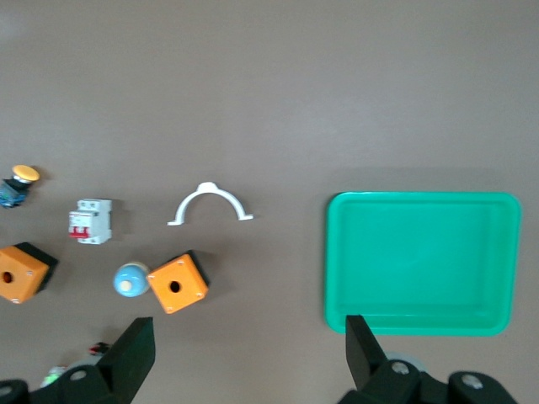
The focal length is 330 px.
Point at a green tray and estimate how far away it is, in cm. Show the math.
Position in the image: (422, 263)
Opposite edges: (326, 262), (516, 264)
Apparent span = √((516 − 326)² + (264 − 262)²) = 190 px
Physical span ≈ 32.8 cm
Distance = focal length × physical span ÷ apparent span = 330 × 32.8 ÷ 190 = 57.0 cm
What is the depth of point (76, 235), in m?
0.545
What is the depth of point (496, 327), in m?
0.582
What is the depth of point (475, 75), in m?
0.554
